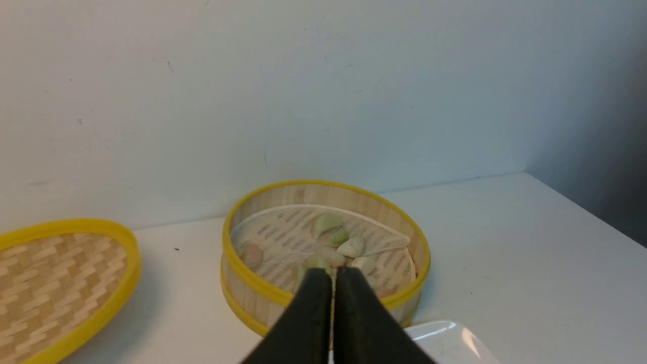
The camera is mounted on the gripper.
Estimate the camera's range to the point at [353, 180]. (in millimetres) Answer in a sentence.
Along the camera's viewing axis, the point at [353, 180] is 764 millimetres out.

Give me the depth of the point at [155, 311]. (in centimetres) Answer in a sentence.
Looking through the camera, the point at [155, 311] is about 49.3 centimetres away.

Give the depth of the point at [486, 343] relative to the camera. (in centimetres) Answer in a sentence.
The point at [486, 343] sits 54.9 centimetres from the camera.

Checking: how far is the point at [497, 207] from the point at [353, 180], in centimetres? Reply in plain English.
Straight-line distance, the point at [497, 207] to the point at [353, 180]: 28.9 centimetres.

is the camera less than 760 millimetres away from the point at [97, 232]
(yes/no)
yes

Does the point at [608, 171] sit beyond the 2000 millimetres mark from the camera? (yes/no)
no

